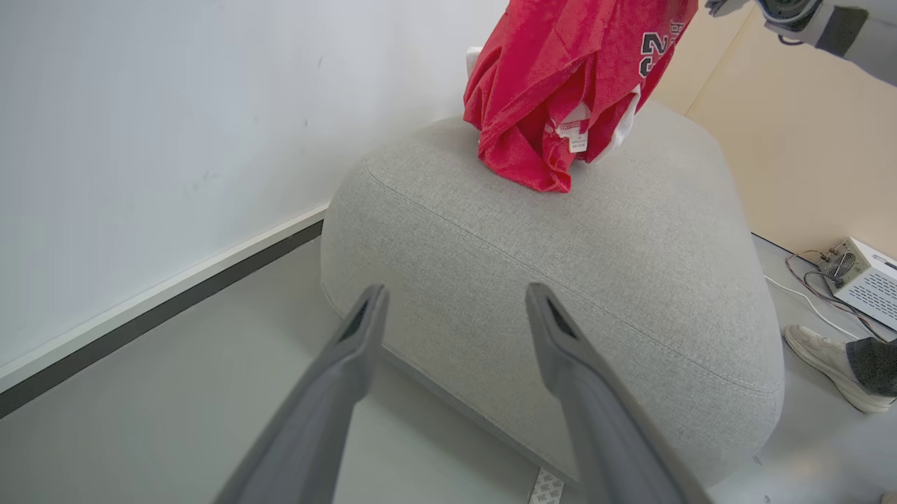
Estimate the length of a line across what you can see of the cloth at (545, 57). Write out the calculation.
Actual size ≈ 16.8 cm
Opposite edges: (494, 29), (636, 109)
Size in pixels = √((636 - 494)² + (109 - 29)²) = 163 px
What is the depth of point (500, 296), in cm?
34.7
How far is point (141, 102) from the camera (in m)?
0.37
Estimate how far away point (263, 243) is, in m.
0.63
